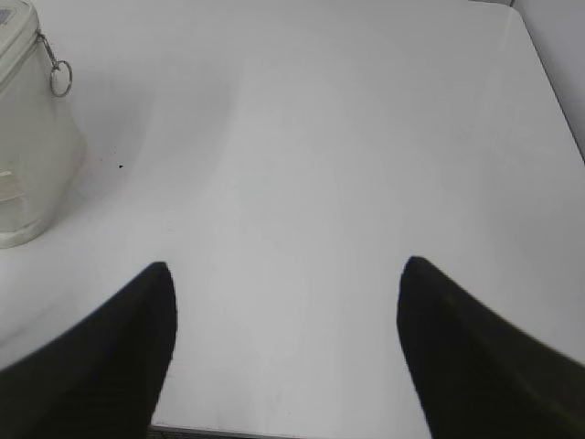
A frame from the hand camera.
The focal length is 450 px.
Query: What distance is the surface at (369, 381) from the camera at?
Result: approximately 30.9cm
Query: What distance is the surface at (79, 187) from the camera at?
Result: approximately 39.1cm
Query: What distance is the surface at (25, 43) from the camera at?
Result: approximately 29.6cm
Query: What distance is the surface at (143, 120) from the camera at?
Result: approximately 44.1cm
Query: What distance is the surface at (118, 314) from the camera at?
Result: approximately 9.0cm
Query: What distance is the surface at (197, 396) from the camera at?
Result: approximately 29.7cm
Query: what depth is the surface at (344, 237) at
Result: approximately 37.5cm
